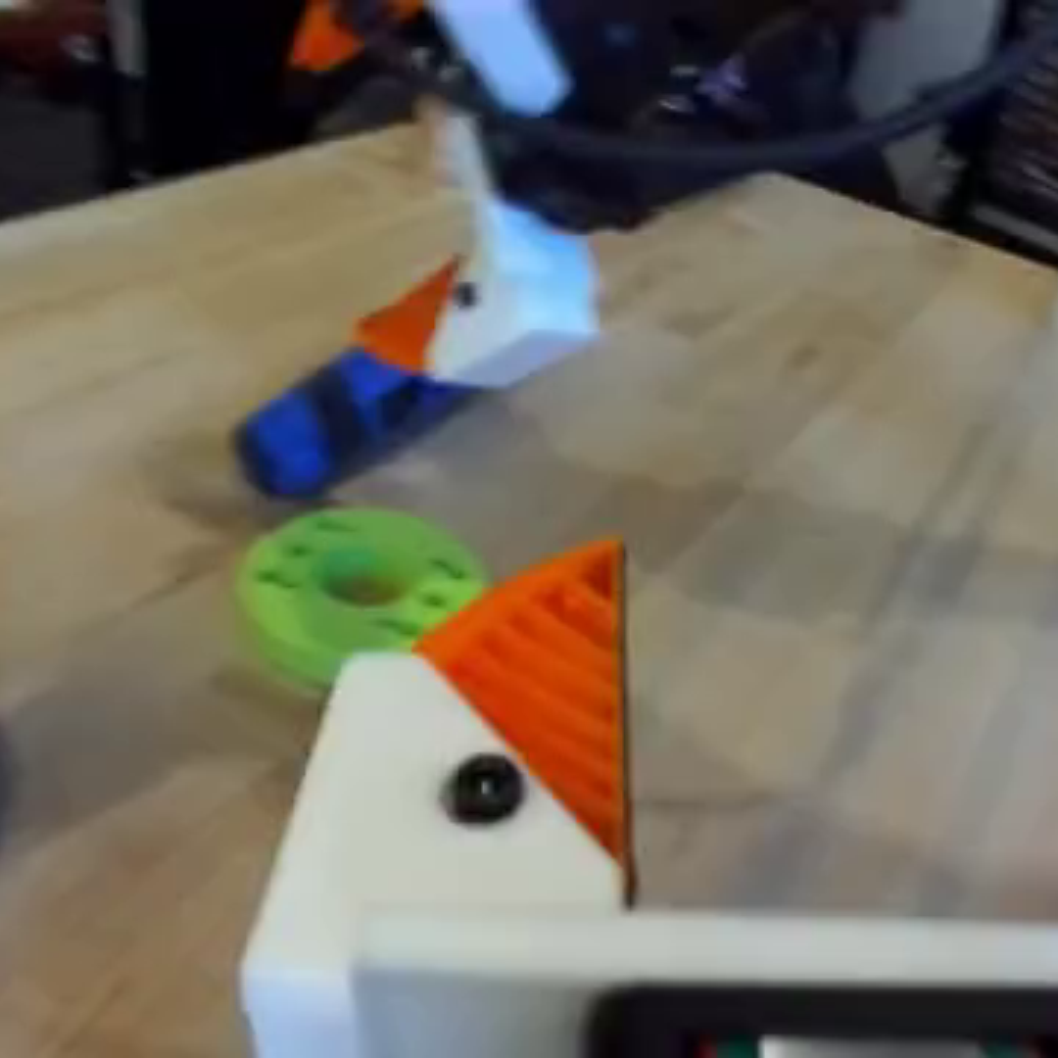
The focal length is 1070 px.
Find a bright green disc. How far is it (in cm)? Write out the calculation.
Pixel: (360, 577)
Opposite edges: (254, 628), (455, 538)
Size in the image = sqrt((455 - 254)^2 + (628 - 538)^2) = 220 px
Physical size ≈ 8.8 cm
Depth = focal length * physical size / size in the image = 1070 * 8.8 / 220 = 42.8 cm
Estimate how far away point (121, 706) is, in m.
0.366
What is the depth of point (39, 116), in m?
2.996
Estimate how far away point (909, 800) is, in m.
0.392
